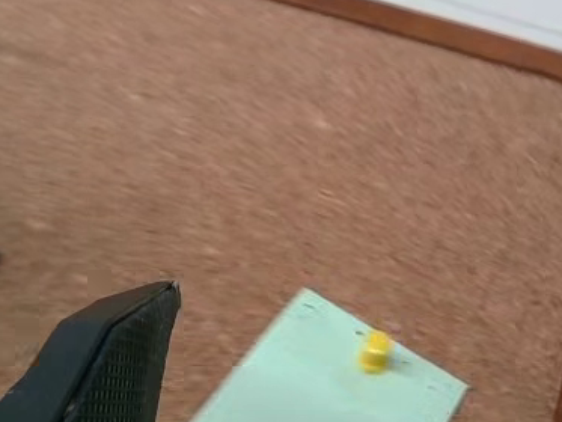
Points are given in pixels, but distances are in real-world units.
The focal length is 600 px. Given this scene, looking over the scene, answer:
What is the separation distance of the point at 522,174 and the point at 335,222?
0.07 metres

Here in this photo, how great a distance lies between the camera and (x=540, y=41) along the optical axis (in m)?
0.26

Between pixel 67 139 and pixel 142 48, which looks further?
pixel 142 48

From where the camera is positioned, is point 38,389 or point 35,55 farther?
point 35,55

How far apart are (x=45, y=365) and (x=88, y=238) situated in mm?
107

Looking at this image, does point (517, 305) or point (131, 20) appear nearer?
point (517, 305)

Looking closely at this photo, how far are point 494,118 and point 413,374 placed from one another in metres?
0.10

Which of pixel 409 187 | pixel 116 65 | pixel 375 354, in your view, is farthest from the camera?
pixel 116 65

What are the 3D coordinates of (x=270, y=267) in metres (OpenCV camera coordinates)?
(-0.003, 0.016, 0.168)

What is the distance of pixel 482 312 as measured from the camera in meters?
0.16

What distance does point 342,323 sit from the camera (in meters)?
0.15

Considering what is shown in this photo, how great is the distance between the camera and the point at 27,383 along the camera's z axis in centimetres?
6.9

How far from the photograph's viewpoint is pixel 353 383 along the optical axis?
0.473 ft

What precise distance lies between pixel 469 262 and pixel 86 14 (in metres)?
0.18

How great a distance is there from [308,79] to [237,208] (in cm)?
6.7

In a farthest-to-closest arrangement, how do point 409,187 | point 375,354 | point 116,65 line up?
point 116,65, point 409,187, point 375,354

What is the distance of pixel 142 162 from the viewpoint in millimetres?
195

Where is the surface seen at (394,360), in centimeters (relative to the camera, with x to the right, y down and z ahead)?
(2.9, 3.8, 14.8)

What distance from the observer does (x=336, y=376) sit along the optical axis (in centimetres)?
14.6

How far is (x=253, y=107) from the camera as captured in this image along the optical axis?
0.21 m

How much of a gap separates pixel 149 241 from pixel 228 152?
4.2 cm

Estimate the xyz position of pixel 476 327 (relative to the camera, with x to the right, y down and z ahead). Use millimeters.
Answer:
(52, 31, 154)

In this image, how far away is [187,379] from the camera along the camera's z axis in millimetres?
146
